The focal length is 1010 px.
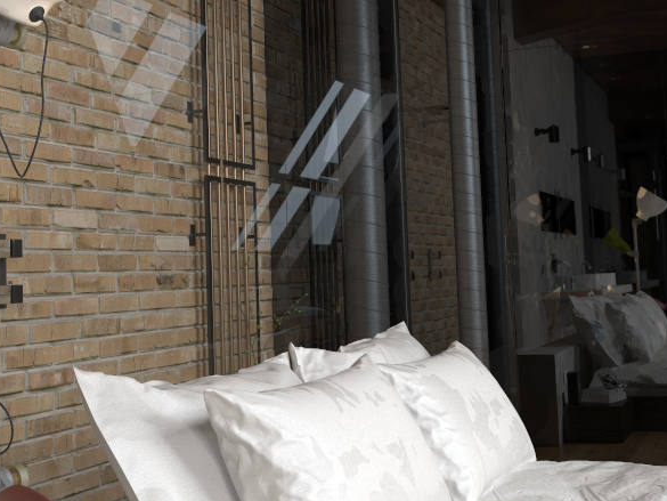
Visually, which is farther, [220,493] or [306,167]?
[306,167]

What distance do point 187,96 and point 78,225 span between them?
1.82 ft

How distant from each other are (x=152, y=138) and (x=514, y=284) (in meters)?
2.67

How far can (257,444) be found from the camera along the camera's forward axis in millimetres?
1780

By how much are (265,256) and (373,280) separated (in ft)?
2.75

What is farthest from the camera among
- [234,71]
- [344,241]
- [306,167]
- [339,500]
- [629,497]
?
[344,241]

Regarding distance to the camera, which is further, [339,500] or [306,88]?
[306,88]

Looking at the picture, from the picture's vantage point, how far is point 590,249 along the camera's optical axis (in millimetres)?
4567

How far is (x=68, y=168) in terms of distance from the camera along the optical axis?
2.12 m

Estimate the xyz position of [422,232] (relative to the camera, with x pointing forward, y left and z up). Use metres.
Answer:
(4.89, -0.43, 0.09)

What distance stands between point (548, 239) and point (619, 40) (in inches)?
38.1

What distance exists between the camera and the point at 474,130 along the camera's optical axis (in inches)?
180

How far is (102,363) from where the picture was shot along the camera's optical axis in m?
2.20

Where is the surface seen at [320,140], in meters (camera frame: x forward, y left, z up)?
(3.29, 0.04, 0.36)

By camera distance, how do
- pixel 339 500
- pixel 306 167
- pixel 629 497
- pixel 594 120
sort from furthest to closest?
pixel 594 120, pixel 306 167, pixel 629 497, pixel 339 500

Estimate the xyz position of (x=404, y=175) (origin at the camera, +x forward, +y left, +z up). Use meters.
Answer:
(4.93, -0.35, 0.37)

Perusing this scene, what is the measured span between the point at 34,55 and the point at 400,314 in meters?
2.16

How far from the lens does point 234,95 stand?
2.77 meters

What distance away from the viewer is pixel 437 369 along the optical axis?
106 inches

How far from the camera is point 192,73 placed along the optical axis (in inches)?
101

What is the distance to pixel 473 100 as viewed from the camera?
4.58m

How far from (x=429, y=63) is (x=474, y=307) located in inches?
48.5

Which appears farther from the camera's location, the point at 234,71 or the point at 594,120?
the point at 594,120
